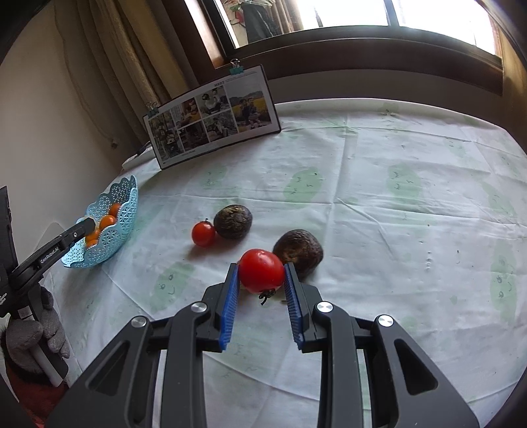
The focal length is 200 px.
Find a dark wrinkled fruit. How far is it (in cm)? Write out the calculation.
Pixel: (297, 246)
Endpoints: (283, 234), (316, 267)
Size in the image = sqrt((316 - 283)^2 + (267 - 234)^2) = 47 px
Actual size ≈ 3.7 cm
Depth = focal length * actual size / size in the image = 200 * 3.7 / 47 = 15.7 cm
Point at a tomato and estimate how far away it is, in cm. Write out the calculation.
Pixel: (204, 232)
Endpoints: (197, 223), (209, 246)
Size in the image = sqrt((209 - 197)^2 + (246 - 223)^2) = 26 px
Actual size ≈ 2.7 cm
Depth = focal length * actual size / size in the image = 200 * 2.7 / 26 = 20.8 cm
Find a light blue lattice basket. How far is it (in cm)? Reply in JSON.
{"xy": [123, 192], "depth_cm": 34.9}
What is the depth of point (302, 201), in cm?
21.7
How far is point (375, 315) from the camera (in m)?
0.115
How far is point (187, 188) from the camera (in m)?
0.320
